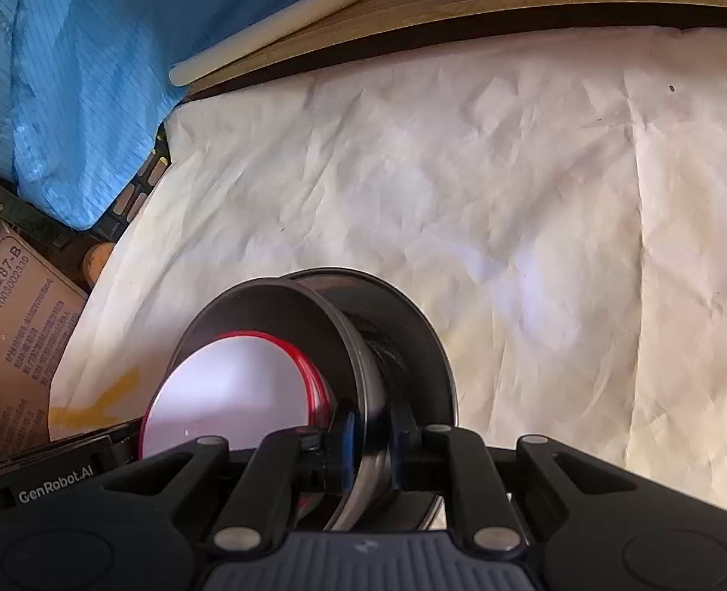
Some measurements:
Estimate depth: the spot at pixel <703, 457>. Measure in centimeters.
about 13.1 cm
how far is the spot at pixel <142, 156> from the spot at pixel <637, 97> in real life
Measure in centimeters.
about 38.8 cm
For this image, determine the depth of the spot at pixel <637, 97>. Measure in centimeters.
about 20.9 cm
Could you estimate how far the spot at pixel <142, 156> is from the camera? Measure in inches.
about 13.6 in
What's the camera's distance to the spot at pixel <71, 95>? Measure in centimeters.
about 26.7 cm
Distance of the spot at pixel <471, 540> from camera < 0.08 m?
yes
